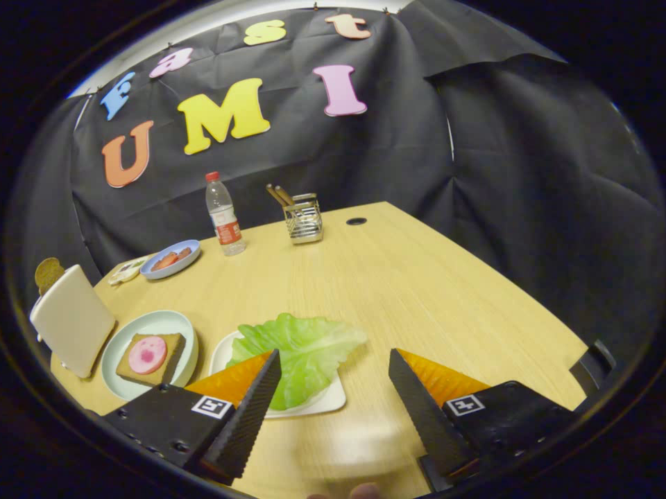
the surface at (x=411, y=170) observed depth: 32 inches
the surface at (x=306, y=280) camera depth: 15 inches
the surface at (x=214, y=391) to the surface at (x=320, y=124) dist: 35 inches
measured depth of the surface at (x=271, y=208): 33 inches
